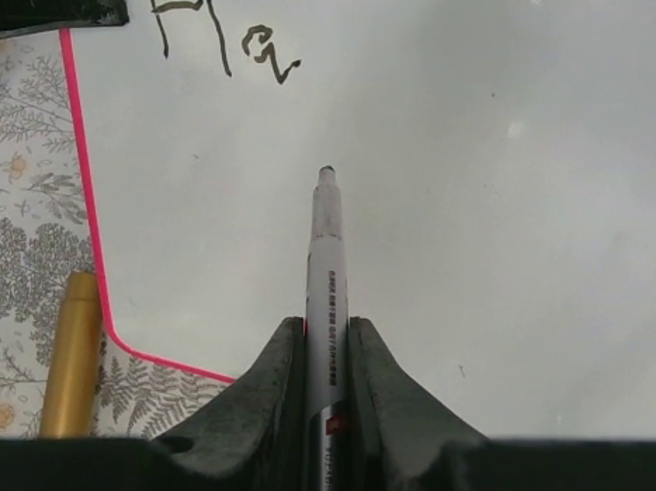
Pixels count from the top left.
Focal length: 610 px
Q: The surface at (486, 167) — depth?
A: 0.278 m
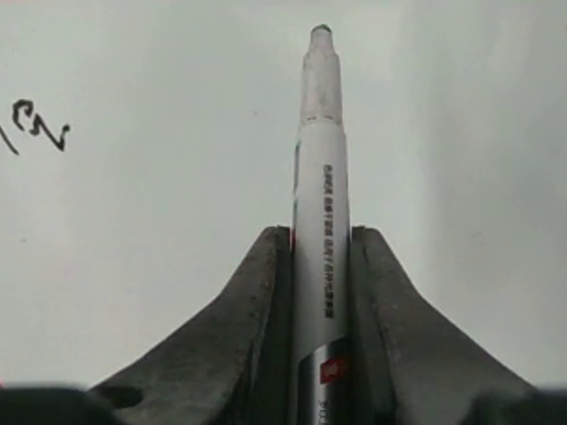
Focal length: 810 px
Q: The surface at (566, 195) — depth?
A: 0.280 m
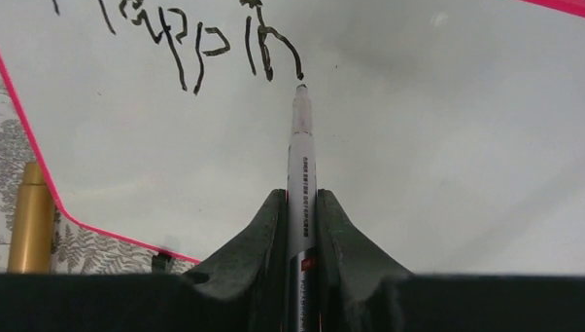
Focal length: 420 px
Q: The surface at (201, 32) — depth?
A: 0.207 m
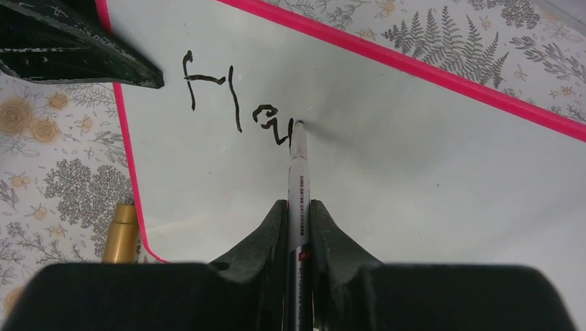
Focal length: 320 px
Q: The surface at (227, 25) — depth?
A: 0.152 m
